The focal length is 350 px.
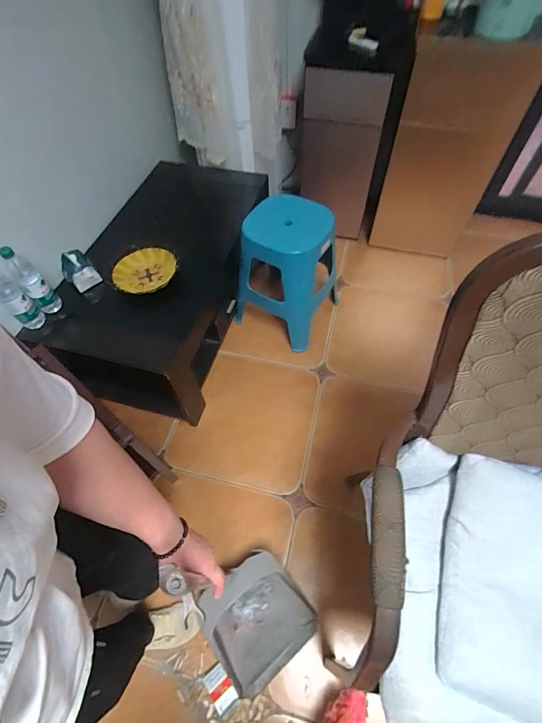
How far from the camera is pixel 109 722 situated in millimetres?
886

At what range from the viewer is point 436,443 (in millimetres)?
632

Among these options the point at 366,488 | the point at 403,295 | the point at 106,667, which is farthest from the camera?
the point at 403,295

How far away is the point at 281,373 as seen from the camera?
1.413m

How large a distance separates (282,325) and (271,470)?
59.1cm

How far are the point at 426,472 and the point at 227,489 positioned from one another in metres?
0.720

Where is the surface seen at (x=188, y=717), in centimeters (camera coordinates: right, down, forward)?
(-20.8, 89.6, 87.2)

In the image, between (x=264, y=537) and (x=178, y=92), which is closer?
(x=264, y=537)

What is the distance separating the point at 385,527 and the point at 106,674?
2.688ft

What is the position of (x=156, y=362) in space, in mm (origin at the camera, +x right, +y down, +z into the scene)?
(-398, 3, 1208)

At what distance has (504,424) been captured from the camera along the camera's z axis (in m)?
0.574

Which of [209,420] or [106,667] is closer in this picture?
[106,667]

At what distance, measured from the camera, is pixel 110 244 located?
1.761 meters

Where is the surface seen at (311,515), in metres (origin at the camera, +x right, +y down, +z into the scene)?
(0.132, 0.499, 1.121)

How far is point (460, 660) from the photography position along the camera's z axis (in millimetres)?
530

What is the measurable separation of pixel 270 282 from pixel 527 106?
126.5 centimetres

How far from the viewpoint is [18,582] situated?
0.215 metres

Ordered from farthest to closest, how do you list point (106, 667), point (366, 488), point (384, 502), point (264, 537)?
point (264, 537), point (106, 667), point (366, 488), point (384, 502)

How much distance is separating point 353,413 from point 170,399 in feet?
2.150

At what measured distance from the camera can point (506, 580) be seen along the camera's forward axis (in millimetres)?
567

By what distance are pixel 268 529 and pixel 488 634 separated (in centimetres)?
64.3

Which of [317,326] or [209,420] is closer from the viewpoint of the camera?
[209,420]

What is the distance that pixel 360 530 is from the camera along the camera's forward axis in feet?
3.529
